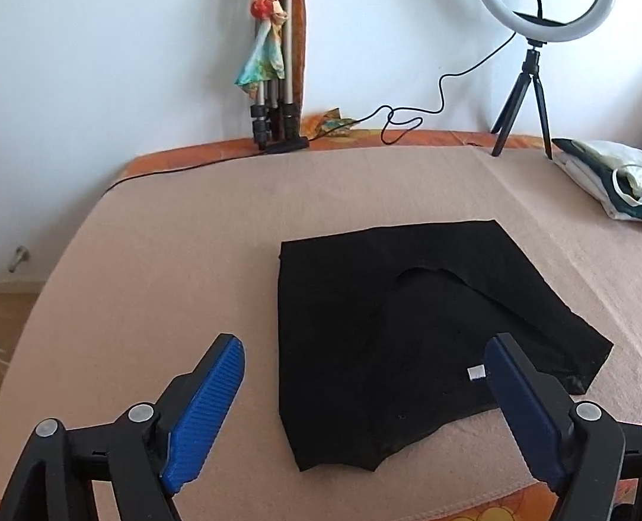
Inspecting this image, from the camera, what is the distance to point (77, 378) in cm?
26.1

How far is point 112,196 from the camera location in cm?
50.0

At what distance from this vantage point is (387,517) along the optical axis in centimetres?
17.6

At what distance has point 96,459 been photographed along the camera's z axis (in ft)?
0.200

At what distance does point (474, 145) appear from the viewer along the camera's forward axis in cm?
59.1

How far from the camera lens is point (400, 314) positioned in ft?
0.968

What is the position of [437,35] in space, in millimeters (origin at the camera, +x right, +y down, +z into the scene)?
(194, -395, 528)

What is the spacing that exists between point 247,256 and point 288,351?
0.440 feet

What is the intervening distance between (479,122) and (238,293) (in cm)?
58.6

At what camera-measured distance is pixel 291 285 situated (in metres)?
0.326

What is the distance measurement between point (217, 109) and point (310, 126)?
17.4 cm

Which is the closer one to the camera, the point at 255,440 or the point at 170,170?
the point at 255,440

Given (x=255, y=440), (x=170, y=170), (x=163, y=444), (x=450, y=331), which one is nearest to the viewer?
(x=163, y=444)

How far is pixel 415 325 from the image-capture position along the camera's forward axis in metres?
0.285

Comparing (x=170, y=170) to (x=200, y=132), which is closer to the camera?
(x=170, y=170)

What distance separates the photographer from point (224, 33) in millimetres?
509

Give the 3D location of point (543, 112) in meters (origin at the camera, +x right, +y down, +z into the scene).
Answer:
(0.391, -0.263, 0.523)

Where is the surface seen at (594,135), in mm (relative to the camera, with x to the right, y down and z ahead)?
(657, -299, 662)

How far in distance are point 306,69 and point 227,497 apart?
60.1 centimetres

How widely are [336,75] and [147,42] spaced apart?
345 mm

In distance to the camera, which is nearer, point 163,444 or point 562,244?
point 163,444

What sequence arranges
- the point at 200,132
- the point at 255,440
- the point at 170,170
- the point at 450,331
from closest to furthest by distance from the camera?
the point at 255,440, the point at 450,331, the point at 170,170, the point at 200,132

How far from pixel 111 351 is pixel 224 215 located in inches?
8.46
